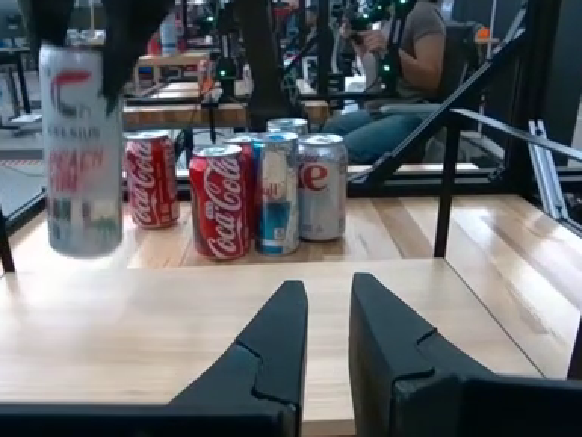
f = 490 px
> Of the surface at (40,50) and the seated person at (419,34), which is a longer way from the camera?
the seated person at (419,34)
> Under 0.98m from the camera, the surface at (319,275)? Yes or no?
yes
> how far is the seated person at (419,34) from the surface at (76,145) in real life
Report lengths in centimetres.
174.7cm
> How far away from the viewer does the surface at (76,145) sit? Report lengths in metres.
0.346m
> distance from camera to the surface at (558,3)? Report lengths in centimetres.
67.6cm
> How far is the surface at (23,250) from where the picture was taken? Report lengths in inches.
23.6in
